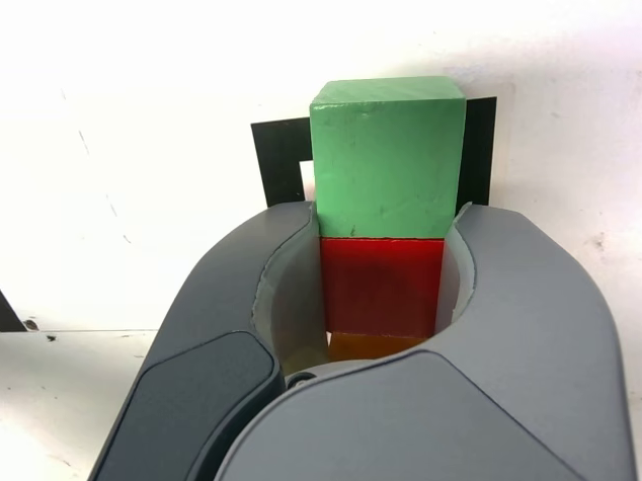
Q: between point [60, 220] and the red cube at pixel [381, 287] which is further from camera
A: point [60, 220]
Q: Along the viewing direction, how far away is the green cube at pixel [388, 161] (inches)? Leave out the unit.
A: 4.0
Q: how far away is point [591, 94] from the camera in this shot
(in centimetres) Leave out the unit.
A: 14.6
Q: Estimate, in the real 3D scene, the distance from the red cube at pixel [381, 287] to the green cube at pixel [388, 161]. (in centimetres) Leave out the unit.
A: 3.8
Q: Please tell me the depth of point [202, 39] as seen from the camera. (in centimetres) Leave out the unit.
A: 15.0
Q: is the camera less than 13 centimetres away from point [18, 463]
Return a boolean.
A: false
